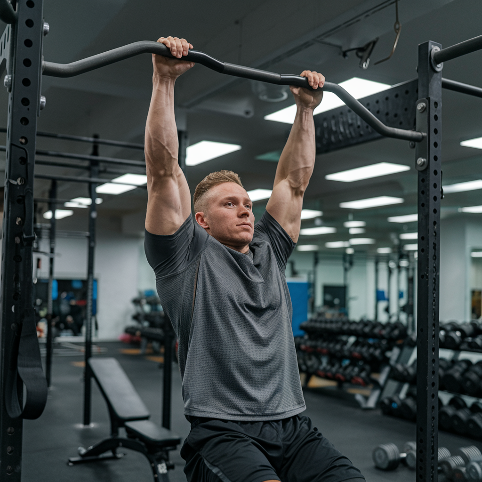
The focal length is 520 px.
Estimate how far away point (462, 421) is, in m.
4.316
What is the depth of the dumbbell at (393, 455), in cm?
355.7
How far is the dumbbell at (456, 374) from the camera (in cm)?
455.3
